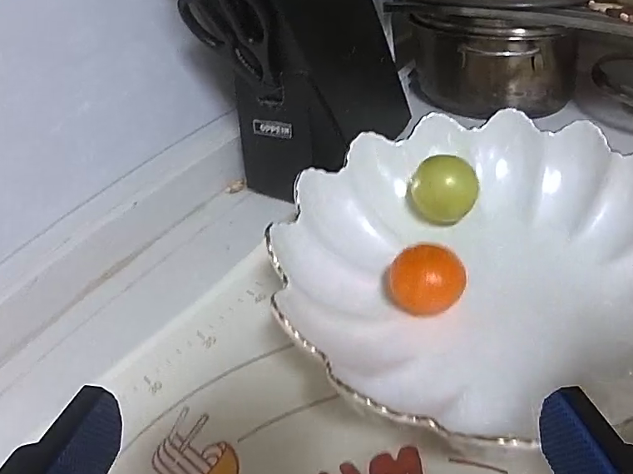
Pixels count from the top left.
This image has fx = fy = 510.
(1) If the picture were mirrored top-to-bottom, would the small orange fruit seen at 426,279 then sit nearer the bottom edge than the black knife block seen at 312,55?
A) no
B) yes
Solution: A
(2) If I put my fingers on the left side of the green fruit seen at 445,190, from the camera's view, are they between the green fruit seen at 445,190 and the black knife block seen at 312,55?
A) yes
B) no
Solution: A
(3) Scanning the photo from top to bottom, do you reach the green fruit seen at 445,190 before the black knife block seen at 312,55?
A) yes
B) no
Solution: B
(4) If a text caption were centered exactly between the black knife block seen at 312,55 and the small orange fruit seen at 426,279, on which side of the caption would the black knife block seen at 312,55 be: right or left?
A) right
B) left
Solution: B
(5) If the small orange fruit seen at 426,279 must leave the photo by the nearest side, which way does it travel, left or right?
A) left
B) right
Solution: B
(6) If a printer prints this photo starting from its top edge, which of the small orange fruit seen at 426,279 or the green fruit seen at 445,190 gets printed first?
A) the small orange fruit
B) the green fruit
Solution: B
